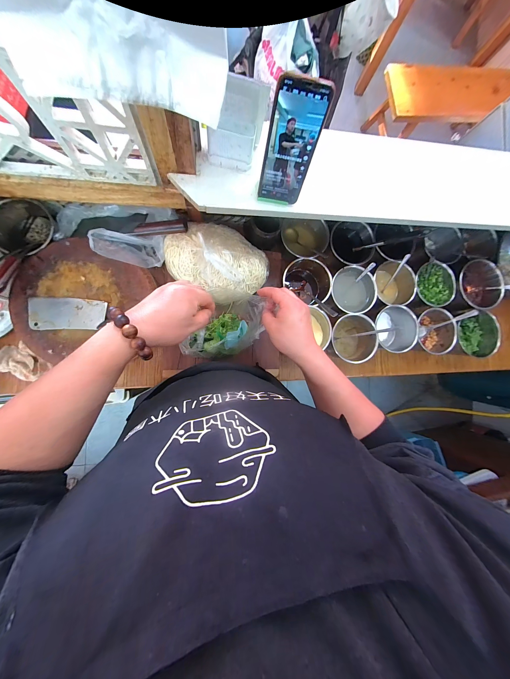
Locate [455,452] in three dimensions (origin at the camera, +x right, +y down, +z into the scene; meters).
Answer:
(1.211, 0.684, 1.369)

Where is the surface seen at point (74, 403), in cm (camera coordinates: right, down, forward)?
(-21.0, 7.4, 26.4)

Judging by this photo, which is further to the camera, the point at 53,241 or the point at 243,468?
the point at 53,241

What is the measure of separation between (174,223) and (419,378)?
5.679 feet

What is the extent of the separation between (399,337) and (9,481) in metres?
0.85

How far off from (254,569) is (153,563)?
2.38 inches

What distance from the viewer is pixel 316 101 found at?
0.30m

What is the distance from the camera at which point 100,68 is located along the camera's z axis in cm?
22.8

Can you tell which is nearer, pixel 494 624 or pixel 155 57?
pixel 494 624

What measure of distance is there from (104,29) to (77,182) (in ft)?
1.06

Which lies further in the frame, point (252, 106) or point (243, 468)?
point (252, 106)

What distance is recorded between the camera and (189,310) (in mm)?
324

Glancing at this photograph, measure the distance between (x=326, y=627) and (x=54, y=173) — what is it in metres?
0.70

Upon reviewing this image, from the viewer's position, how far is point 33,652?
11.1cm

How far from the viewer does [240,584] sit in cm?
13.1

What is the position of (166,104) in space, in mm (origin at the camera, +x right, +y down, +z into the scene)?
(-97, -258, 250)

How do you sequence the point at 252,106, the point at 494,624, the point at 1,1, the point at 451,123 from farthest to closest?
the point at 451,123 > the point at 252,106 > the point at 1,1 > the point at 494,624

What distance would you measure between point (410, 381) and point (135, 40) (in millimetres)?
1864

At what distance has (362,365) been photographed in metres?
0.70

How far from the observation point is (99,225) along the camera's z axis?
0.60m

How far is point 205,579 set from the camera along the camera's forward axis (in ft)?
0.44

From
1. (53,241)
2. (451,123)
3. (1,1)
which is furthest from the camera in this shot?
(451,123)

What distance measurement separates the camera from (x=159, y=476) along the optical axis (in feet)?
0.61
